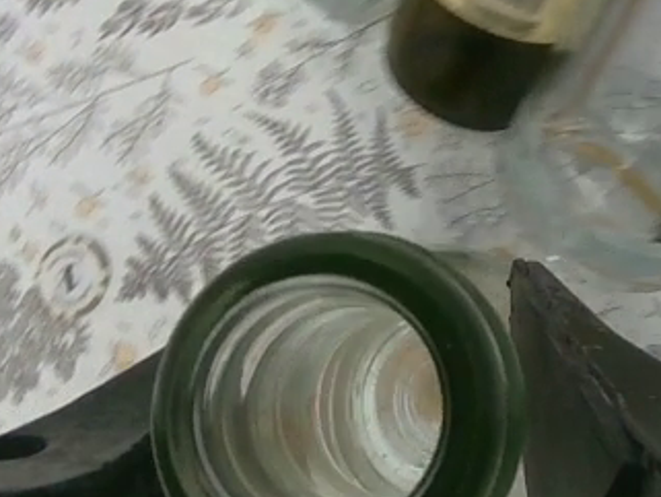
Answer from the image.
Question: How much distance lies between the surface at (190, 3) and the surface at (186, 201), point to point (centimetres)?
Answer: Roughly 10.7 cm.

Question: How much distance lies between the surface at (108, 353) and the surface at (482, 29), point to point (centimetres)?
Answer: Roughly 24.0 cm.

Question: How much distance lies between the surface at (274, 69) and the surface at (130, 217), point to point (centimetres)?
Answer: Roughly 10.3 cm.

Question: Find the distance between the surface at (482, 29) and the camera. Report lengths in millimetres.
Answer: 331 mm or so.

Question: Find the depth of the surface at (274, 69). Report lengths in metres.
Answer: It's about 0.447 m away.

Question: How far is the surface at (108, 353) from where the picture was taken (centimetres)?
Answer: Somewhere near 44.5 cm.

